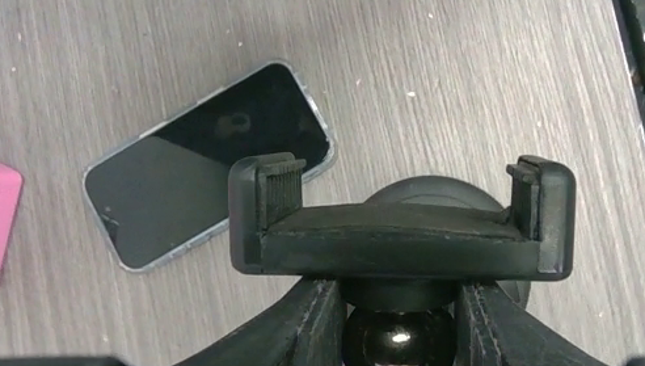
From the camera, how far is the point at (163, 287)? ~36.5 centimeters
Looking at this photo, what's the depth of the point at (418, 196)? ~32.0 centimeters
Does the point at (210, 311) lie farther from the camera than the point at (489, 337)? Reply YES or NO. YES
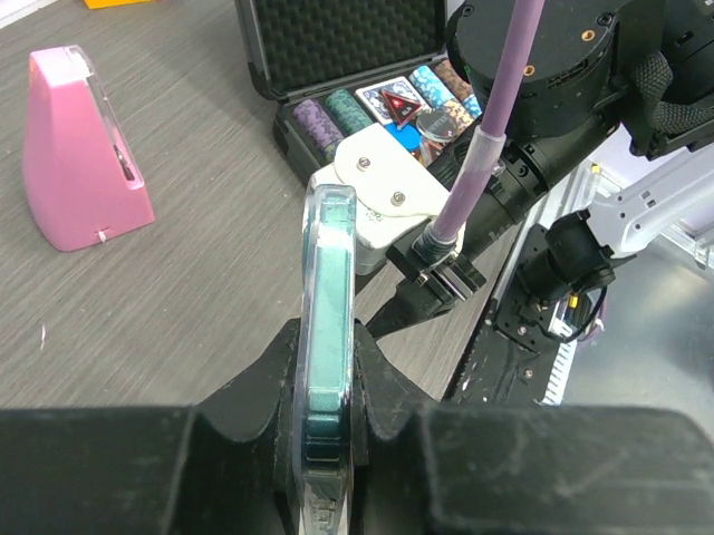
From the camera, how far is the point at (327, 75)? ~65.9 centimeters
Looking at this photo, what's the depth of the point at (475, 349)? ~60.2 centimeters
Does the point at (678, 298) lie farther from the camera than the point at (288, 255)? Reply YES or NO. YES
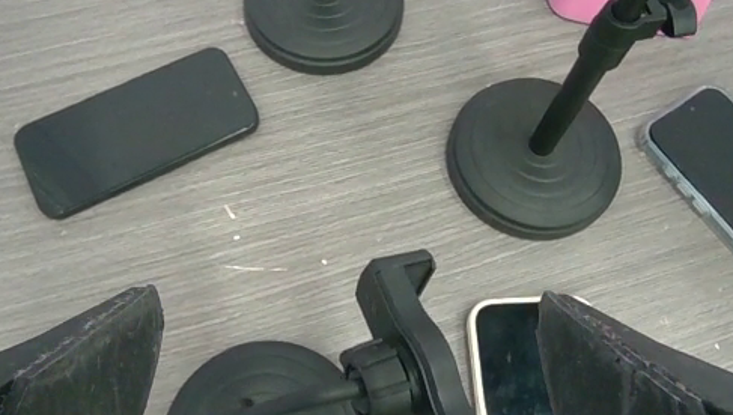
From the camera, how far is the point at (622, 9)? ~28.8 centimeters
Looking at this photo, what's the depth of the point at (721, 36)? ~48.2 centimeters
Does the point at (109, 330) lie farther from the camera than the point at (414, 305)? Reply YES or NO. NO
